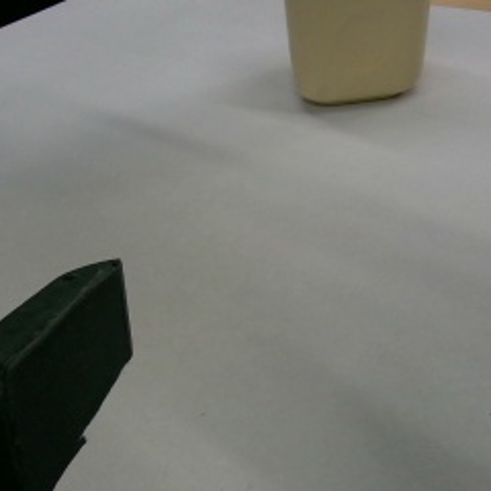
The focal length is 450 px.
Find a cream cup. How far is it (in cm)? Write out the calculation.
Location: (359, 46)
Opposite edges: (291, 52), (424, 52)
Span in pixels = 424 − 291 = 133 px
Physical span ≈ 7.9 cm
Distance = focal length × physical span / span in pixels = 450 × 7.9 / 133 = 26.7 cm
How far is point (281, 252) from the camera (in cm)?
20.6
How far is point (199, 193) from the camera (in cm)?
24.4
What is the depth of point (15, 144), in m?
0.31
